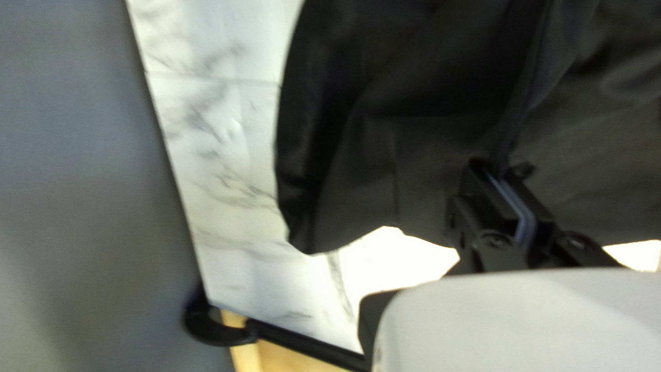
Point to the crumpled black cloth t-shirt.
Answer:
(413, 152)

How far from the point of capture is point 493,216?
4.94 inches

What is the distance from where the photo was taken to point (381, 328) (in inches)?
3.20

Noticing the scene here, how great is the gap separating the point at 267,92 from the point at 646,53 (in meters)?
0.251

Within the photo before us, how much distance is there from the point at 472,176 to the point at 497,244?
0.038 meters

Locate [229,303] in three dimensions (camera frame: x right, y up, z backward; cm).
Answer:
(-13.7, -14.2, -50.2)

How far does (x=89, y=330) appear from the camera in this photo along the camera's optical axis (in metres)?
0.385

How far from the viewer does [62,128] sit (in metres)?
0.324

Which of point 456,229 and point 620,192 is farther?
point 620,192

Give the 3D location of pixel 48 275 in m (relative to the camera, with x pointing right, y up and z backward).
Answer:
(-0.254, -0.070, -0.337)

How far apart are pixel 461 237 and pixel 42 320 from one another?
15.07 inches

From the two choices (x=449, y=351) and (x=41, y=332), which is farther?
(x=41, y=332)

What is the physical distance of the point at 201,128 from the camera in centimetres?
36.8

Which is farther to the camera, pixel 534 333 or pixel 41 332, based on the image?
pixel 41 332

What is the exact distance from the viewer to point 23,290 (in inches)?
12.67

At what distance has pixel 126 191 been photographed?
0.393 m

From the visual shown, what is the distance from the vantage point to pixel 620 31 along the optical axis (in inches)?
7.69

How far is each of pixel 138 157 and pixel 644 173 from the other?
42.9 cm
